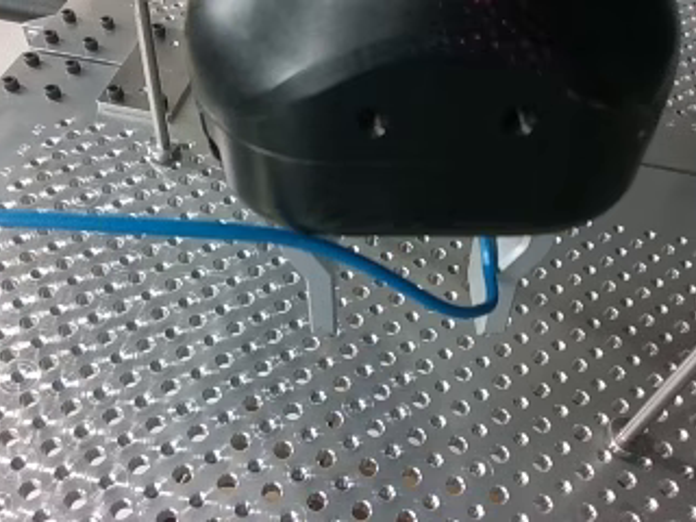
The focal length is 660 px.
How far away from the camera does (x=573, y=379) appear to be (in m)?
0.34

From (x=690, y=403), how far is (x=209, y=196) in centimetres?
29.0

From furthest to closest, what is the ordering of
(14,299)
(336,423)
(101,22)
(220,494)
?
(101,22), (14,299), (336,423), (220,494)

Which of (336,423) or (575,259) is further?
(575,259)

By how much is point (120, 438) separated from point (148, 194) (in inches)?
6.20

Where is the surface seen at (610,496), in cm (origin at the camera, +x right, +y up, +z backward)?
(12.0, -10.9, -30.2)

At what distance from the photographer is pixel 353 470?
0.979ft

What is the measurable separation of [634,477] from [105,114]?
38.1cm

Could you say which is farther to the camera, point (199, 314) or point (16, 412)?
point (199, 314)

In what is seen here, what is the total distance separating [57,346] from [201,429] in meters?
0.09

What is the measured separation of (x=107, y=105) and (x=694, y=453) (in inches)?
15.77

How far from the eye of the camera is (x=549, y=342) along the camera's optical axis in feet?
1.16

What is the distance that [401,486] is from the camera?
0.30 meters

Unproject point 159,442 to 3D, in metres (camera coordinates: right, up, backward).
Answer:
(-0.085, -0.082, -0.300)

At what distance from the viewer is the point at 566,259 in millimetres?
396

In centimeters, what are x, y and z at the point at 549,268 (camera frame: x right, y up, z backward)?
(11.9, -0.5, -39.0)

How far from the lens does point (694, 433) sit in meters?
0.33

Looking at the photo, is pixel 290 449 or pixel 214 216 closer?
pixel 290 449

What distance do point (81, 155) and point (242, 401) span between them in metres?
0.20

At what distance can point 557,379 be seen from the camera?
1.131 feet

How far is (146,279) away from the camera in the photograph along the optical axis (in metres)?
0.36

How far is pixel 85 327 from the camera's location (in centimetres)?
33.6

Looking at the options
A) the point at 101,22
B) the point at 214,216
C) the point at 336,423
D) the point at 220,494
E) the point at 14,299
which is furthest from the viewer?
the point at 101,22
